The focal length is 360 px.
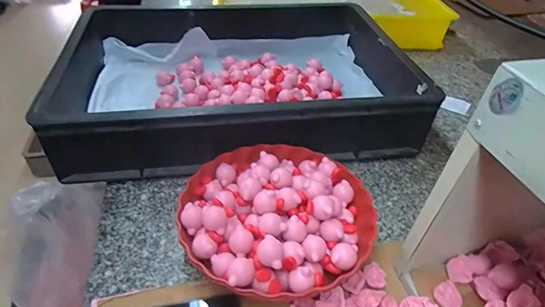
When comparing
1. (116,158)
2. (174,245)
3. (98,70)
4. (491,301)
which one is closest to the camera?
(491,301)

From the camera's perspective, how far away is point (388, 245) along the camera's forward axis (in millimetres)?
476

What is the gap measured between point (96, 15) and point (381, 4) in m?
0.692

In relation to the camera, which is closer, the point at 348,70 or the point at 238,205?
the point at 238,205

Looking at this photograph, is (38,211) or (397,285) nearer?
(397,285)

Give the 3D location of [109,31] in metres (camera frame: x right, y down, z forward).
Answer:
(-0.350, -0.263, 0.770)

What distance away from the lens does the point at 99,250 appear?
44.9 cm

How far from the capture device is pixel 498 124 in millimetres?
274

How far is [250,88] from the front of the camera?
0.649 metres

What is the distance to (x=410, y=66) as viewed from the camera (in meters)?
0.604

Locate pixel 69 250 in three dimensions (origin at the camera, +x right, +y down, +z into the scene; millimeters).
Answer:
(-518, 248, 907)

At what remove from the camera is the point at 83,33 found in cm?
67.0

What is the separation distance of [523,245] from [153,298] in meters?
0.431

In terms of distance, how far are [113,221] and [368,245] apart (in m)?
0.335

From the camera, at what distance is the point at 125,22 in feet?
2.474

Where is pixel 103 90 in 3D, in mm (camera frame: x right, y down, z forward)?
(-307, -113, 647)

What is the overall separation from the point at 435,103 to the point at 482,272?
243 millimetres

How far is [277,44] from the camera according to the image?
2.743ft

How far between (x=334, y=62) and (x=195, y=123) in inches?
17.10

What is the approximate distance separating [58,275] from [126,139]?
68.2cm

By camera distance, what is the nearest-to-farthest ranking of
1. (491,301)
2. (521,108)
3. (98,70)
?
(521,108)
(491,301)
(98,70)

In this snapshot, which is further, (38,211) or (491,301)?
(38,211)

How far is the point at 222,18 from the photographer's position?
775mm
